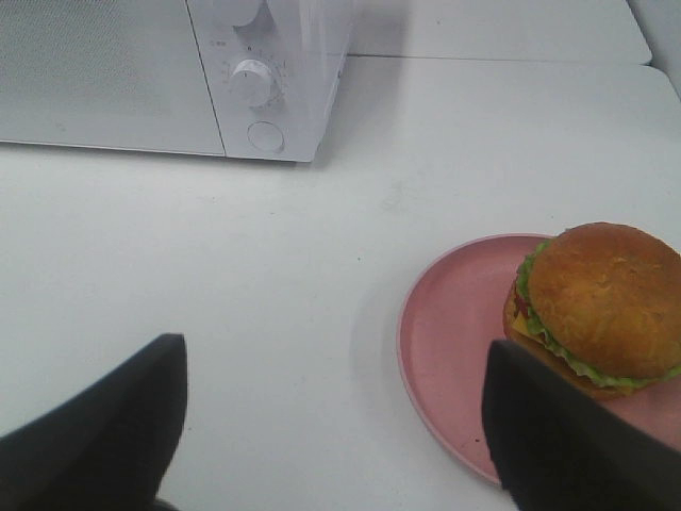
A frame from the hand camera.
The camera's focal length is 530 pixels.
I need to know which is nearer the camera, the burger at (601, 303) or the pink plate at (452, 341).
burger
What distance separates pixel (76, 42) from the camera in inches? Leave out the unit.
18.5
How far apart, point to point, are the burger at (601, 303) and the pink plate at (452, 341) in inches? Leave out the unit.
4.7
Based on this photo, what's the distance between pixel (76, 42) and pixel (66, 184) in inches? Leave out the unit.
6.0
